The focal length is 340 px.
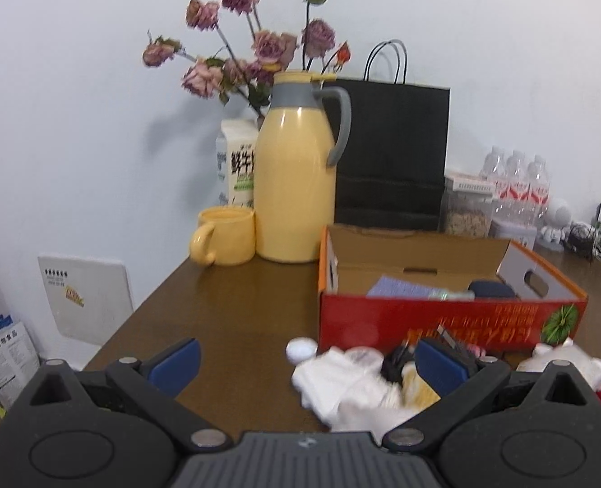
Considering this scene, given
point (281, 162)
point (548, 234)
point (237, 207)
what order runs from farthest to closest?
point (548, 234) → point (237, 207) → point (281, 162)

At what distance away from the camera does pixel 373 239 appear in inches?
20.34

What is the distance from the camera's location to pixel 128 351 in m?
0.319

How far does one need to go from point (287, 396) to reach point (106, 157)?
842 millimetres

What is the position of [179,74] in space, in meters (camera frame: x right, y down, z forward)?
(-0.300, -0.421, 0.720)

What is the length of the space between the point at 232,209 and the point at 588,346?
1.983 feet

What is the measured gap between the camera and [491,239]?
0.496 m

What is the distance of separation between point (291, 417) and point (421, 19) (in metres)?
0.808

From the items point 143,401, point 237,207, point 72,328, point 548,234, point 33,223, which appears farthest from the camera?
point 72,328

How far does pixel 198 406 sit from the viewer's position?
0.837ft

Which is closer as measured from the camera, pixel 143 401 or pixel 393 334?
pixel 143 401

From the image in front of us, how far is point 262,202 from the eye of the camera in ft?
1.783

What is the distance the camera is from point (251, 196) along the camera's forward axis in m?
0.621

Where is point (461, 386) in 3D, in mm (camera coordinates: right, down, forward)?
(42, 37, 75)

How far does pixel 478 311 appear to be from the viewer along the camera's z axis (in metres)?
0.297

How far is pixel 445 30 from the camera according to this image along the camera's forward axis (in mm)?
614

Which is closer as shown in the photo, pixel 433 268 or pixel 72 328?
pixel 433 268

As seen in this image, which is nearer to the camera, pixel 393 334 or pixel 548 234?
pixel 393 334

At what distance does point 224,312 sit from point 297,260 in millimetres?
181

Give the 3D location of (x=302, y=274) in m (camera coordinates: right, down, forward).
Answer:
(0.002, 0.046, 0.514)

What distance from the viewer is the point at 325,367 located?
0.908 feet

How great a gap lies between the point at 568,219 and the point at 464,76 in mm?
437

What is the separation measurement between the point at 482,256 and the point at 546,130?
0.464 metres
